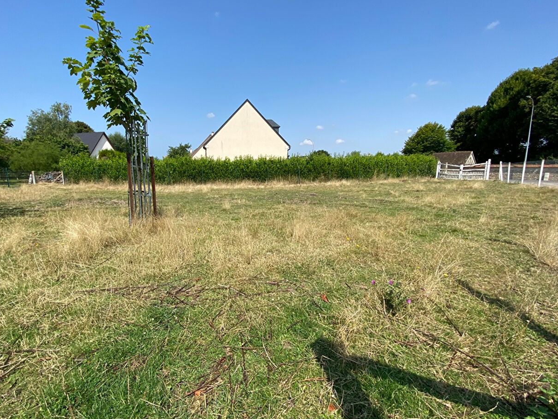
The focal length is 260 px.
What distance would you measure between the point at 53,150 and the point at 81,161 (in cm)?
752

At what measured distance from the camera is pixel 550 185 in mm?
19158

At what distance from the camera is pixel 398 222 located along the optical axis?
6.73m

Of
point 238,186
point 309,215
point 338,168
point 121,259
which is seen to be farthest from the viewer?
point 338,168

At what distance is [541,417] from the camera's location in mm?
1621

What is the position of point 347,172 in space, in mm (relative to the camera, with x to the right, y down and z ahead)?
(6854, -3767, 27312)

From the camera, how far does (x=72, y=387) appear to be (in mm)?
1655

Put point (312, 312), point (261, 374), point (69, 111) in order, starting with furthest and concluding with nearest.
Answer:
point (69, 111) > point (312, 312) > point (261, 374)

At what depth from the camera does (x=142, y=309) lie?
8.60 ft

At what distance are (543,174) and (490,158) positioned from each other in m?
33.9

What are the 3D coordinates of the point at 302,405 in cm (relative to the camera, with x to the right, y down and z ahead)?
(15, 131, 169)

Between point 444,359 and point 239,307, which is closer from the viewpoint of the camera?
point 444,359

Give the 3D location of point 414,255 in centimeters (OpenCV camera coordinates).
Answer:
(219, 77, 440)

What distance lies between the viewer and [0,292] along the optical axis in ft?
8.96

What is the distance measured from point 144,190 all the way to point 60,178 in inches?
1083

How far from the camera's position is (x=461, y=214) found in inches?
329

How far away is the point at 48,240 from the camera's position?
15.4 feet

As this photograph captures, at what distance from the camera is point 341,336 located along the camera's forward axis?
232 cm

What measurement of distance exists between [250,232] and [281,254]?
4.59ft

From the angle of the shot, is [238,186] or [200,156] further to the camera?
[200,156]

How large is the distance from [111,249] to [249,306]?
3.20m

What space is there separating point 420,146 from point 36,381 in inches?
2629

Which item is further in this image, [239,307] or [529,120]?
[529,120]
